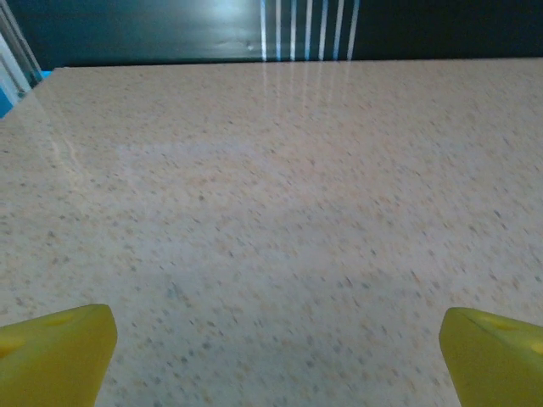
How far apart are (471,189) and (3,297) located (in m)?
0.319

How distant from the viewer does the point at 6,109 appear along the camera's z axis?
0.402m

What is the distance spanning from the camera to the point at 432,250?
0.209 m

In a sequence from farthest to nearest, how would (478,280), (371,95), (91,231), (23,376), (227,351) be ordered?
(371,95) → (91,231) → (478,280) → (227,351) → (23,376)

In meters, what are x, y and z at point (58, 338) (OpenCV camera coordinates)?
(-0.047, 0.030, 0.072)

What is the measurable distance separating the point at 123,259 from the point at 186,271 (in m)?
0.043

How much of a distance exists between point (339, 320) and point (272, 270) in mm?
49

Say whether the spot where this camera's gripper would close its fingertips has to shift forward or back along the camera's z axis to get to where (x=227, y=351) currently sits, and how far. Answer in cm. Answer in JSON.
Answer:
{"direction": "forward", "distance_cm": 7.4}

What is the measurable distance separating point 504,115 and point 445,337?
0.317 m

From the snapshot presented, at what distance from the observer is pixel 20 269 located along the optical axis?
0.669ft

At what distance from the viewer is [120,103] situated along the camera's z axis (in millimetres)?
351

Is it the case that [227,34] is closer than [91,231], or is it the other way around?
[91,231]

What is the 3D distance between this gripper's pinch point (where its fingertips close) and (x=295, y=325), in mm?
89

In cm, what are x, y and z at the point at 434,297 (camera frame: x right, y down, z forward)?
(9.3, 5.3, 18.6)

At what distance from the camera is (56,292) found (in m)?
0.192

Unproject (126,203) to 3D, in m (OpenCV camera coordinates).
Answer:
(-0.107, 0.000, 0.243)

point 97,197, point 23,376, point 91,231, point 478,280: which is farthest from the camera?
point 97,197

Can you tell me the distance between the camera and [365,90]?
0.362m

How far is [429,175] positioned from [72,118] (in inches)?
13.42

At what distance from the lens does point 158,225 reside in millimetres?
227

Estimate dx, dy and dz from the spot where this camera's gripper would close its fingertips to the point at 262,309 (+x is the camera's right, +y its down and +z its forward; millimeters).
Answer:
(-6, 25, 89)

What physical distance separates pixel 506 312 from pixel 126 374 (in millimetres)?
201

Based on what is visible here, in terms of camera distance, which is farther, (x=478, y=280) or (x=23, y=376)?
(x=478, y=280)

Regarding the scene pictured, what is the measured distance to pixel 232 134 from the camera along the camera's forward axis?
0.305 meters

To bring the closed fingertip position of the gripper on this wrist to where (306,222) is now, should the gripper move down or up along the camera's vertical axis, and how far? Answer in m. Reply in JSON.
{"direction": "up", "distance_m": 0.021}

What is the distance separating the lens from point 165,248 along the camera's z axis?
0.213m

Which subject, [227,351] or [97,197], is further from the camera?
[97,197]
